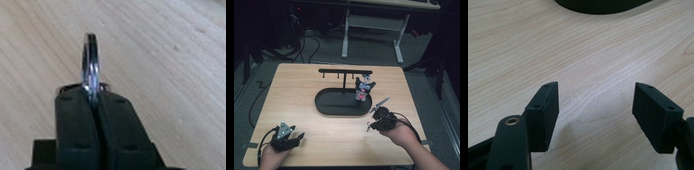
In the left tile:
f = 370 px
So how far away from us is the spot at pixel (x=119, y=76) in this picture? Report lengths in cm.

Around 20.0 cm.

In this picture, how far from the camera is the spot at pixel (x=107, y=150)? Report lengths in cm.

Around 8.4 cm.

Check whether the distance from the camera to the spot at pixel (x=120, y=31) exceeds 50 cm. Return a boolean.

False

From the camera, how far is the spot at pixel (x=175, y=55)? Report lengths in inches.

Around 8.0 in.

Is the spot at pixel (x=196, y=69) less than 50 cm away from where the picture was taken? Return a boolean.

True

